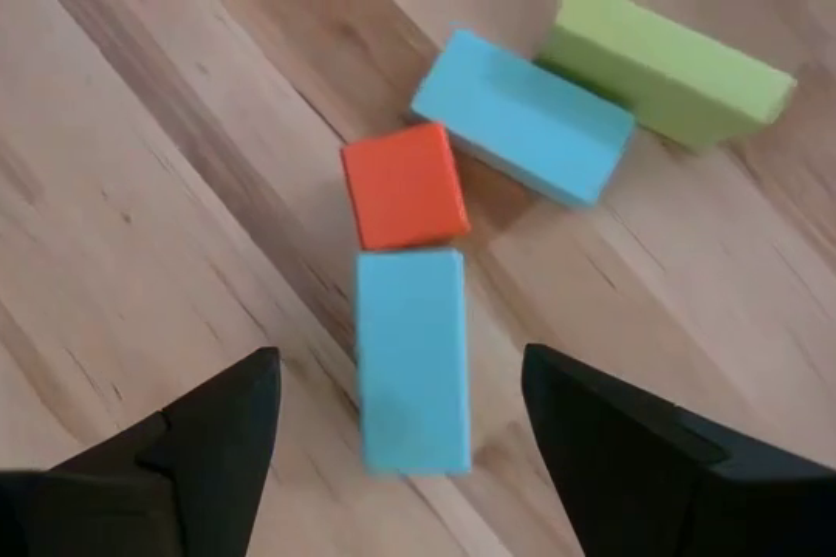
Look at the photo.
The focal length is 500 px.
> If the frame were rotated by two half-turns, where would the light blue bar at pixel <414, 379> sit relative to the green bar at pixel <668, 62>, left or right?
left
> Turn the picture a quarter turn clockwise: would the light blue bar at pixel <414, 379> be above or below the green bar at pixel <668, 62>?
above
